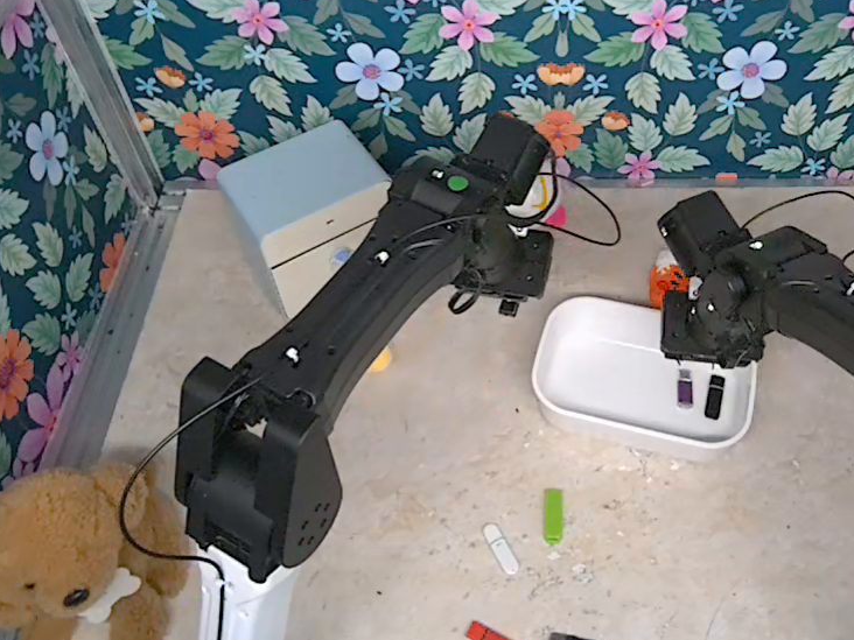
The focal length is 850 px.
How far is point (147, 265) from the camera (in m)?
1.176
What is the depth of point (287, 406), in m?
0.514
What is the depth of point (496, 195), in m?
0.655
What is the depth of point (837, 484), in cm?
94.8
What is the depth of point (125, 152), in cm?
120.0
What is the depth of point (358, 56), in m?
1.105
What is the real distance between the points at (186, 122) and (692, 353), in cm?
77.5
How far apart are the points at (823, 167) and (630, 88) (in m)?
0.331
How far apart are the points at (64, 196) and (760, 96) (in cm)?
91.4
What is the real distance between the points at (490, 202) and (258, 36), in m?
0.582
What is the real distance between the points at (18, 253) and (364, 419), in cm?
43.9
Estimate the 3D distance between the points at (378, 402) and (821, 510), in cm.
51.2
